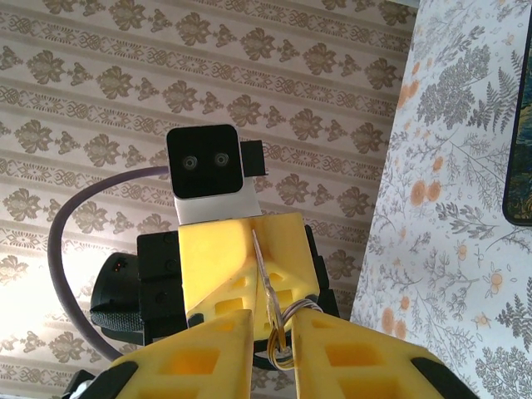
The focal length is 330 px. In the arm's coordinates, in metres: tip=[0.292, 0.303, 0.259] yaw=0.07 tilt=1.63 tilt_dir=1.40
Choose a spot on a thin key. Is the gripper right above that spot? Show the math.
Thin key: at (263, 270)
Where the gripper would land: right of the image
Error right in the image ≈ 0.012 m (measured parallel to the ground, though from here the point appears left of the landing spot)
Error up in the image ≈ 0.008 m
Image right, in the arm's axes = (cos(yaw), sin(yaw)) = (cos(0.07), sin(0.07)) = (0.998, 0.070)
Image up, in the arm's axes = (-sin(yaw), cos(yaw)) = (-0.070, 0.998)
Move = error right × image right + error up × image up = 0.012 × (0.998, 0.070) + 0.008 × (-0.070, 0.998) = (0.011, 0.009) m
Goal = tip + move = (0.292, 0.303) + (0.011, 0.009) = (0.303, 0.312) m
Distance to move = √(0.011² + 0.009²) = 0.014 m
Lined up (within 0.02 m)? 0.014 < 0.02, so yes
